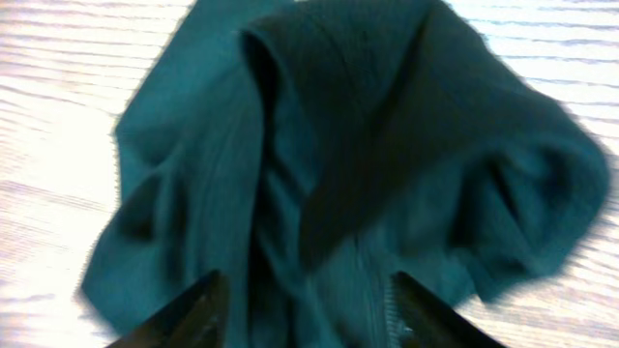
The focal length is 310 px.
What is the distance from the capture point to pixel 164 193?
184 millimetres

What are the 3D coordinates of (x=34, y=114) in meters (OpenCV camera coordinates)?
(-0.179, -0.038, 0.205)

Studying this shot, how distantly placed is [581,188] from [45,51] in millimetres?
322

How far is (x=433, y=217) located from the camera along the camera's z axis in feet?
0.595

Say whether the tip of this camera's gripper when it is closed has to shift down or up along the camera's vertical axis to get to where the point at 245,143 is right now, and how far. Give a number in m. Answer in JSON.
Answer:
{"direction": "up", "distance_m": 0.051}

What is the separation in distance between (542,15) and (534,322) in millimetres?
189

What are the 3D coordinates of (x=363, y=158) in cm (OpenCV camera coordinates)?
(3.2, -0.8, 17.8)

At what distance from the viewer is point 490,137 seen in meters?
0.162

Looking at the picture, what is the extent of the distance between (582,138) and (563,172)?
0.066 ft

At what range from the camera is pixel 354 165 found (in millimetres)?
178

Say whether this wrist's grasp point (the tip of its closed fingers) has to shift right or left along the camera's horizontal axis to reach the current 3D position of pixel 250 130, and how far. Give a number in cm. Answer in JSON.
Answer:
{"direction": "left", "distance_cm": 3.1}

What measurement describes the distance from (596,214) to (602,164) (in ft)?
0.099

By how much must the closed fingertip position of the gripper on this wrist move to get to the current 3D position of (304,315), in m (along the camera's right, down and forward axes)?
(-0.001, 0.058, 0.107)

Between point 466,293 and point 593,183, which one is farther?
point 466,293

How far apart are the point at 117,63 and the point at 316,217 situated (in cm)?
15.2

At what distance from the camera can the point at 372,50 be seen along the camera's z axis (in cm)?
16.8

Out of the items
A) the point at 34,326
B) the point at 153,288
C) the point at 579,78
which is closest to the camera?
the point at 579,78

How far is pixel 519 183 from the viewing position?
0.168 meters

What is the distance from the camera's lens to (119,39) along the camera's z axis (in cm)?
18.4

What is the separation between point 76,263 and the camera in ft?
0.775

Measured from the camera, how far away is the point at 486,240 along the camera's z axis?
0.577 ft

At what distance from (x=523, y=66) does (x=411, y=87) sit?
0.059 metres

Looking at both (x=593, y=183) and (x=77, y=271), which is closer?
(x=593, y=183)

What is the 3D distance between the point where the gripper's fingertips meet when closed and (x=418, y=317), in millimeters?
35

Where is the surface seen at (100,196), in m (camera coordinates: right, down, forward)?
(-0.144, 0.017, 0.217)

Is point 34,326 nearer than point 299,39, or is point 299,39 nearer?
point 299,39

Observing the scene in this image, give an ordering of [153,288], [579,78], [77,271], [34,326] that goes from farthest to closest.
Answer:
[34,326] → [77,271] → [153,288] → [579,78]
